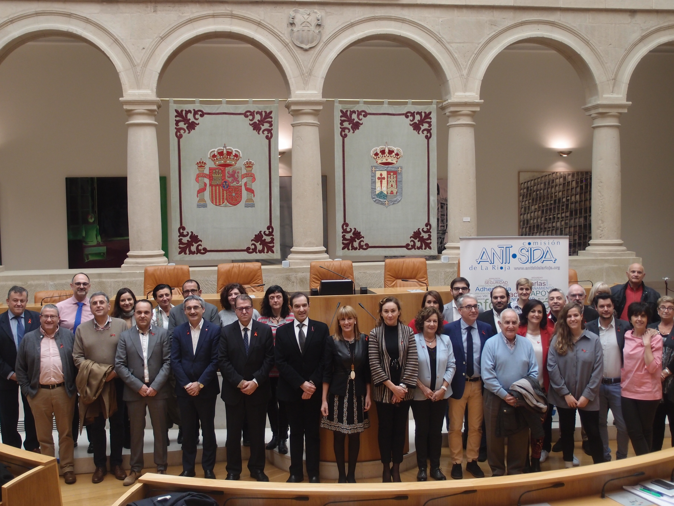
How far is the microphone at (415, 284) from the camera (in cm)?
876.0
